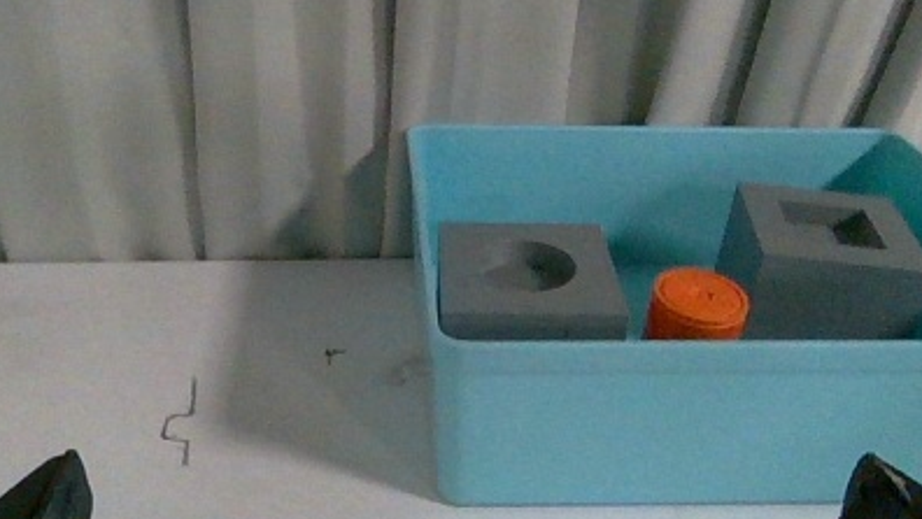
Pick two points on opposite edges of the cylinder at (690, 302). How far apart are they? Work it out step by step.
Real size ≈ 4.9 cm
Endpoints: (650, 302), (750, 302)
Apparent size = 750 − 650 = 100 px
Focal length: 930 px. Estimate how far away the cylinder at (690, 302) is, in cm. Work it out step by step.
Depth = focal length × real size ÷ apparent size = 930 × 4.9 ÷ 100 = 45.6 cm
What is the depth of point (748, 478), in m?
0.439
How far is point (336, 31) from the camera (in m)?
0.550
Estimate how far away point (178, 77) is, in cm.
56.8
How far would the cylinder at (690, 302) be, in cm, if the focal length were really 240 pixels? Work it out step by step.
Depth = focal length × real size ÷ apparent size = 240 × 4.9 ÷ 100 = 11.8 cm
